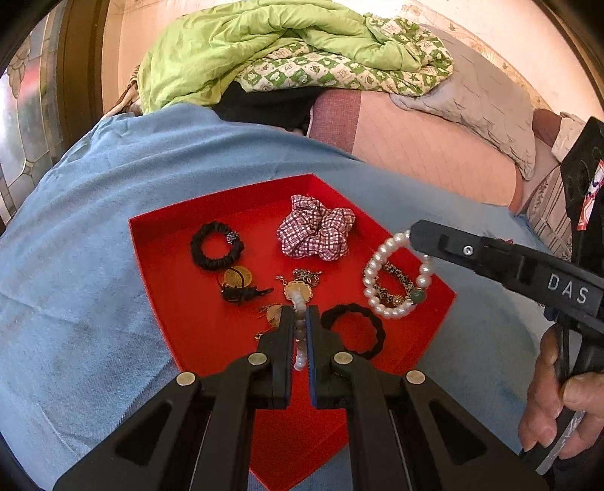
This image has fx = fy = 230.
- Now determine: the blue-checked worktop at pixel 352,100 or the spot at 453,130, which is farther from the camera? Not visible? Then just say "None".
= None
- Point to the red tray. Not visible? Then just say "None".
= 162,242
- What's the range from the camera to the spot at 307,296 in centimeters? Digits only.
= 20.0
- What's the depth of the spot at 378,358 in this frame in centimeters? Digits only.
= 17.3
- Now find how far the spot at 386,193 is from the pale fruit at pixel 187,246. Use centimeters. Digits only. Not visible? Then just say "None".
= None
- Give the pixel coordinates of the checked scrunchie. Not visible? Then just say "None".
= 317,232
